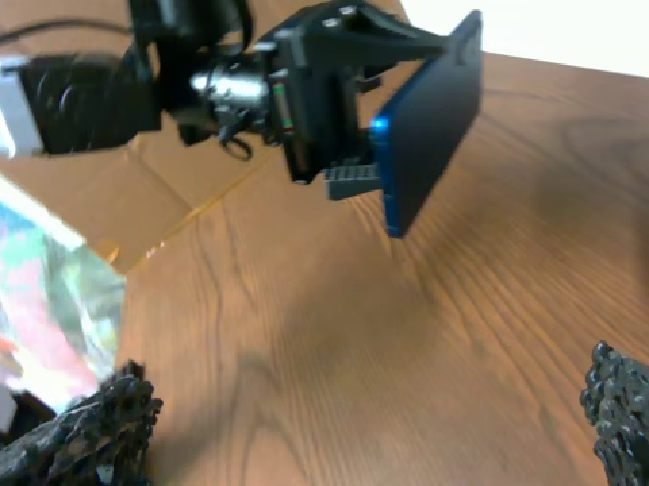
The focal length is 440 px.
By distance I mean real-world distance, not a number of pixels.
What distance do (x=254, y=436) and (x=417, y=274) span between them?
0.770 feet

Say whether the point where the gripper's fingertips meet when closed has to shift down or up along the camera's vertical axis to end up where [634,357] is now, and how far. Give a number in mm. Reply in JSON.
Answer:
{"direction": "down", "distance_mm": 46}

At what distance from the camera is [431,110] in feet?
0.780

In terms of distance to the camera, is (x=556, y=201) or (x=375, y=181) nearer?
(x=375, y=181)

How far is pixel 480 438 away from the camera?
12.49 inches

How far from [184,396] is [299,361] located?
0.580 ft

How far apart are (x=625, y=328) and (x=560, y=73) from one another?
39.1cm

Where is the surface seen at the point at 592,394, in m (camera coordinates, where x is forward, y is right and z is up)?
(0.084, 0.053, -0.030)

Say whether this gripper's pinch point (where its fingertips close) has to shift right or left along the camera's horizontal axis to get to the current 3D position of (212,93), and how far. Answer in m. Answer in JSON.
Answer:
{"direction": "left", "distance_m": 0.078}

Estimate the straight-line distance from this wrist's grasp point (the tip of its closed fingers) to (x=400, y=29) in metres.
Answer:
0.211

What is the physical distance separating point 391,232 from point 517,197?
282 millimetres

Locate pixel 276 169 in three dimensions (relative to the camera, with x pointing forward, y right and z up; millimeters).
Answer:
(875, -93, 146)

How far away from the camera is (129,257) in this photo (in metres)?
0.952

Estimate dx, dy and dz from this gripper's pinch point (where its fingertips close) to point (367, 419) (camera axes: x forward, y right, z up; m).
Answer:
(0.291, 0.032, -0.121)

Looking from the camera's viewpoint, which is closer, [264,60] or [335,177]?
[264,60]

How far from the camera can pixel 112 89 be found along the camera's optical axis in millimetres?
275

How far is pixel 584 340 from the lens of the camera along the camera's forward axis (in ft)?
1.044

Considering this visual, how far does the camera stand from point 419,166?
23.9 centimetres

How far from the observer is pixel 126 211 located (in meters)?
0.908

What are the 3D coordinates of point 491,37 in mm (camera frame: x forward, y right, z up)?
(677, 266, 328)

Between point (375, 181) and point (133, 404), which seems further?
point (375, 181)

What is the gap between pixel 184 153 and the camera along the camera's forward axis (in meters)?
0.894

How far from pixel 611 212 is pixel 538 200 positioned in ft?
0.236

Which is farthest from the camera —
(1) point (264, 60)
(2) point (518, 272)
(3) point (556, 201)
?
(3) point (556, 201)

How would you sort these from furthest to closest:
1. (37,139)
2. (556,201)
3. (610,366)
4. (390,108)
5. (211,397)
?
1. (211,397)
2. (556,201)
3. (37,139)
4. (390,108)
5. (610,366)

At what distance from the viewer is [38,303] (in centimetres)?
94.4

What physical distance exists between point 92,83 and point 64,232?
728 mm
